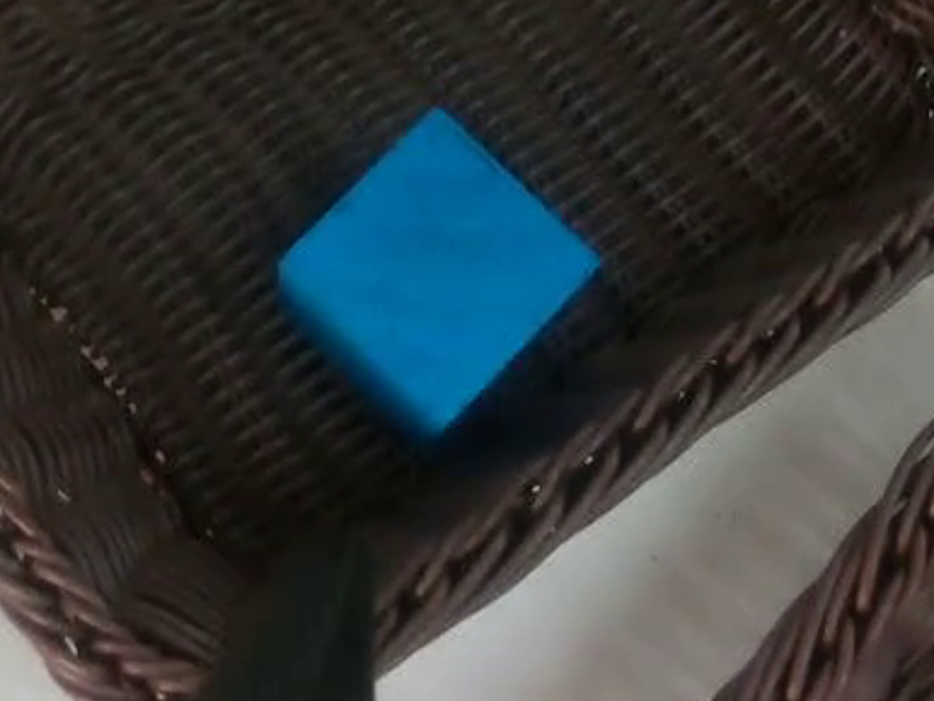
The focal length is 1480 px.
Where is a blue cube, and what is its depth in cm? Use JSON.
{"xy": [436, 269], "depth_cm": 30.1}
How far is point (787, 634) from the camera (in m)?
0.289
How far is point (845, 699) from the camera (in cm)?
28.4
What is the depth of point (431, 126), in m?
0.309
